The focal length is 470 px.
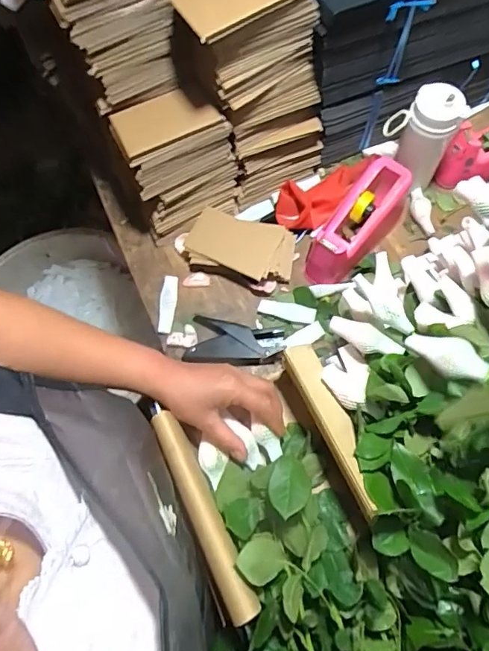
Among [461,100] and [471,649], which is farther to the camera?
[461,100]

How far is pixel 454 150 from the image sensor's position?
2.308 ft

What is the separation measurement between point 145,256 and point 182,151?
216 millimetres

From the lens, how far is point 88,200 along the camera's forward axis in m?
1.617

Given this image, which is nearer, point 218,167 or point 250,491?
point 250,491

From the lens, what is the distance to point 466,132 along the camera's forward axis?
693mm

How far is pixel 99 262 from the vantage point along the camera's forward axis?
1.411 meters

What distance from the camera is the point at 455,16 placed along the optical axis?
23.03 inches

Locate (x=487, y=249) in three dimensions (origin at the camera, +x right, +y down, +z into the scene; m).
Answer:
(0.246, -0.077, 0.454)

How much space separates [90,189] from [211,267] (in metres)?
0.999

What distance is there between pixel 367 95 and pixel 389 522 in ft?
1.906

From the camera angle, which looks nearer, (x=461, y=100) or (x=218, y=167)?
(x=461, y=100)

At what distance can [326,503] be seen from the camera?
55.4 cm

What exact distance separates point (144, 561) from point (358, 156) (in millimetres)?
710

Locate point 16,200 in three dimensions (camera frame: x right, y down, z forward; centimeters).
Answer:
(-76.5, -42.4, 158.9)

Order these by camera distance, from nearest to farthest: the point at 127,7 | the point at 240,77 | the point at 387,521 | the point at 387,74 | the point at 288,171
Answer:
1. the point at 387,521
2. the point at 127,7
3. the point at 240,77
4. the point at 387,74
5. the point at 288,171

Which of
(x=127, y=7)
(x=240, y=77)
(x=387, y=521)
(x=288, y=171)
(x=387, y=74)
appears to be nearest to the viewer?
(x=387, y=521)

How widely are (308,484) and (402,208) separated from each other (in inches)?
18.20

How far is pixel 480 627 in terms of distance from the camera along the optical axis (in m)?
0.478

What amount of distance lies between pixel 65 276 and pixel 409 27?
117.3cm

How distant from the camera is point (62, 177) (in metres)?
1.507

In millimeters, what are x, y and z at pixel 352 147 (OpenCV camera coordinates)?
(188, -309, 774)

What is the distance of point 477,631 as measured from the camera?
1.568 ft
